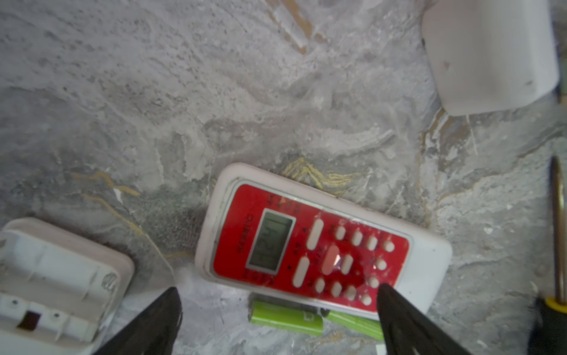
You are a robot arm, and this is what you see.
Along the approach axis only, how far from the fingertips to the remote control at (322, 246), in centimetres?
1.2 centimetres.
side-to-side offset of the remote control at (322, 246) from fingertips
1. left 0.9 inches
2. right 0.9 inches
2
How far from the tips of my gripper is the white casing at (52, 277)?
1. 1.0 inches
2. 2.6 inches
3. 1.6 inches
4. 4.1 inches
4
